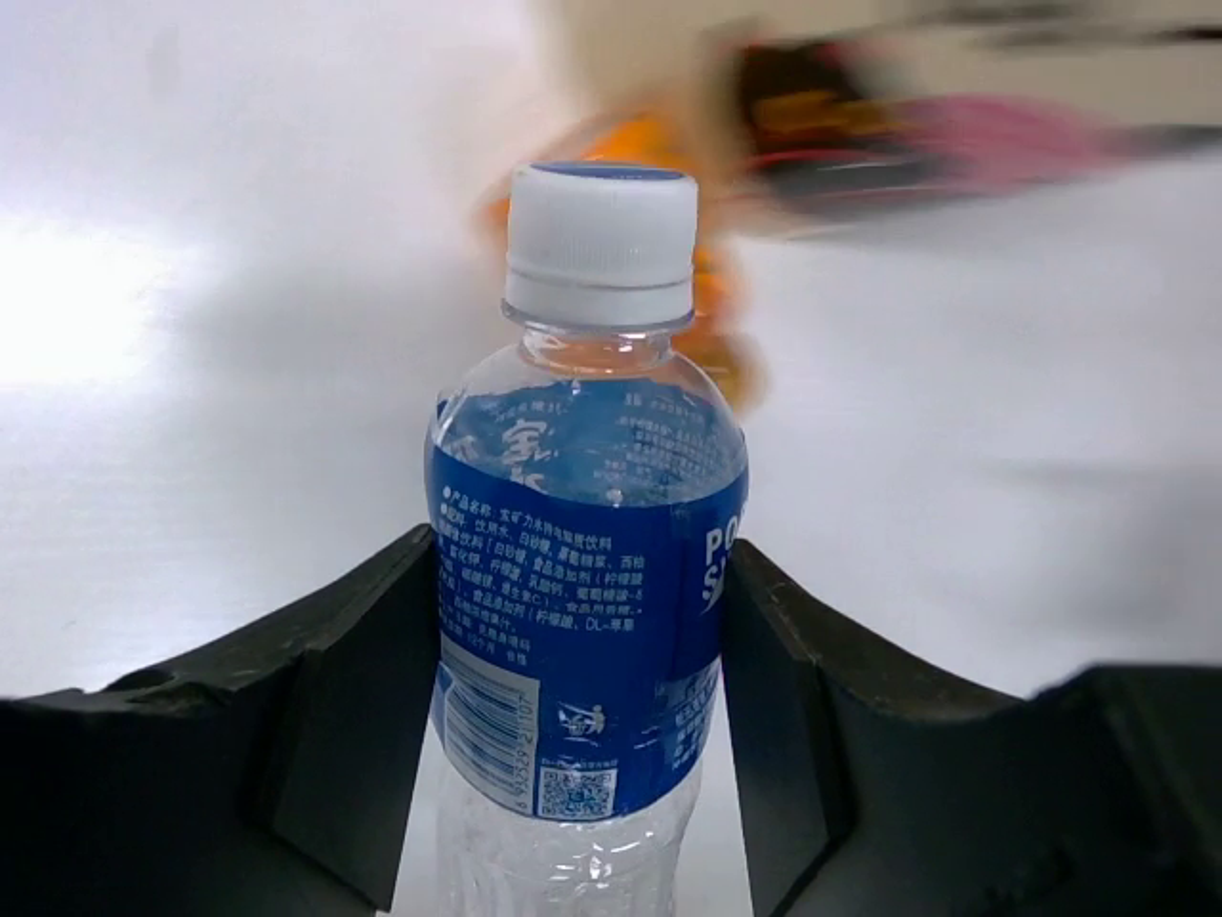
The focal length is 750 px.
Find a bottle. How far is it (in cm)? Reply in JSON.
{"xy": [587, 459], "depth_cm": 11.2}
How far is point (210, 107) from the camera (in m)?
0.237
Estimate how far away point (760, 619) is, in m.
0.104
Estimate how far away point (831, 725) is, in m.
0.071
